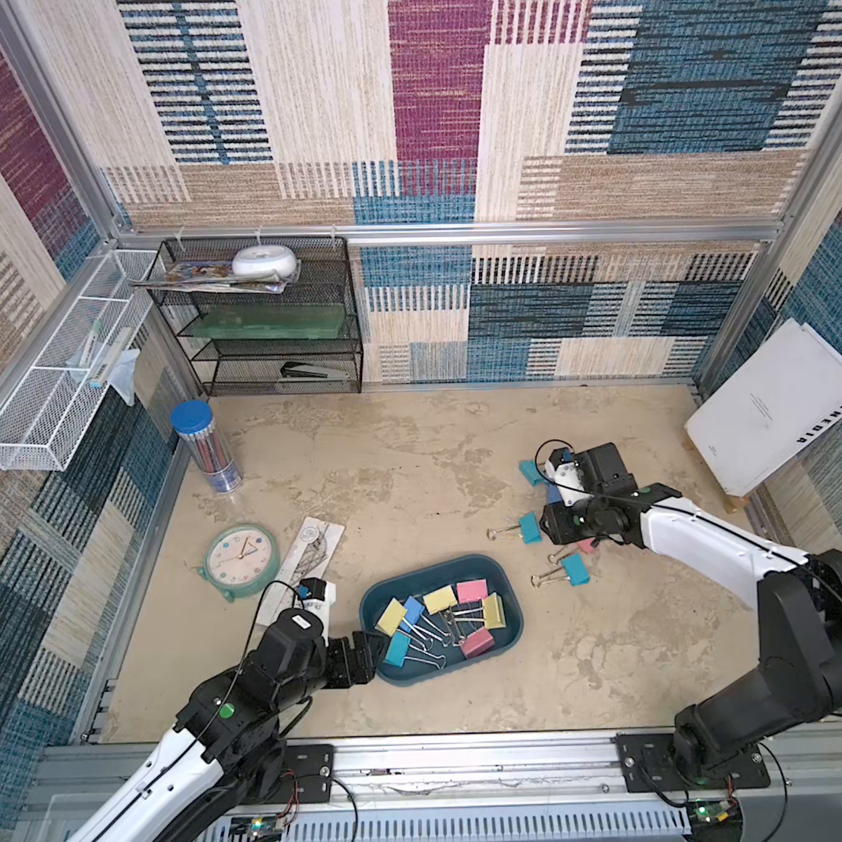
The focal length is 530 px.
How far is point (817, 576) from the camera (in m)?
0.503
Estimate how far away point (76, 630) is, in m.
0.847
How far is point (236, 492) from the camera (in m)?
1.060
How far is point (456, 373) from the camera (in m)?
1.249
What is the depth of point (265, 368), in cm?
120.5
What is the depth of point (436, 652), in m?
0.854
